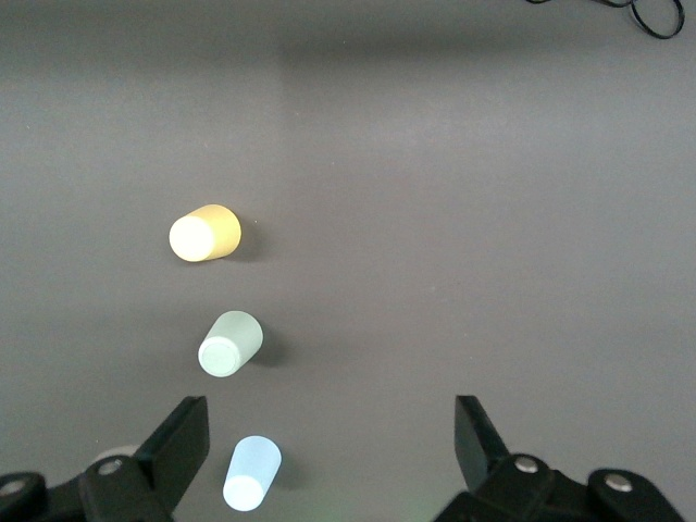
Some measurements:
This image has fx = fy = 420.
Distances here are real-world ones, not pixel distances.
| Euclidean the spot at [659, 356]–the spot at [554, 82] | 43.2 cm |
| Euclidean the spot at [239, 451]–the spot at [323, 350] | 20.4 cm |
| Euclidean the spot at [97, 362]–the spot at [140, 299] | 12.8 cm |
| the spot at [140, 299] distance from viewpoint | 62.4 cm |
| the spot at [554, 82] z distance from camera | 55.4 cm |
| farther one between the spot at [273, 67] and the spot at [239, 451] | the spot at [239, 451] |
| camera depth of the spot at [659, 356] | 62.5 cm |
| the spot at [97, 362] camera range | 64.4 cm |
